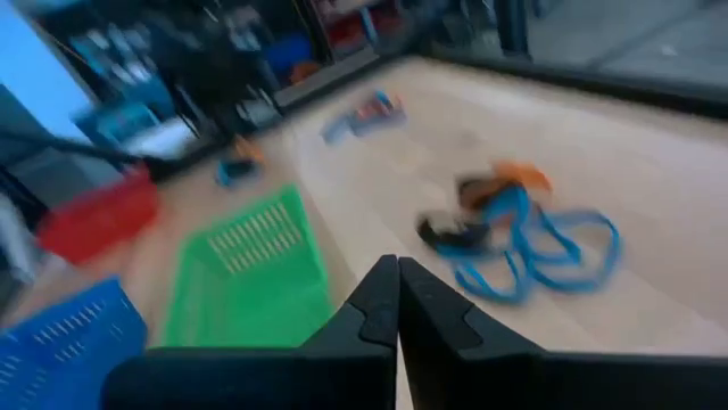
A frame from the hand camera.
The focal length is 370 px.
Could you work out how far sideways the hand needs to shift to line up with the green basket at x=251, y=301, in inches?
Left 4.3 in

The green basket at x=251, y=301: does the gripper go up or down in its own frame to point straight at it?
Down

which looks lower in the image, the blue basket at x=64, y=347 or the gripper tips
The blue basket at x=64, y=347

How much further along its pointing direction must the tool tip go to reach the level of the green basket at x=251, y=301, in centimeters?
17.1 cm

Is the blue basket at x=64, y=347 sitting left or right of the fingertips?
Left

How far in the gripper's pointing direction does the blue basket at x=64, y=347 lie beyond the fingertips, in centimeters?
16.7 cm

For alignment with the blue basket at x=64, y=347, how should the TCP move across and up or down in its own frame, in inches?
Left 11.1 in, down 7.1 in

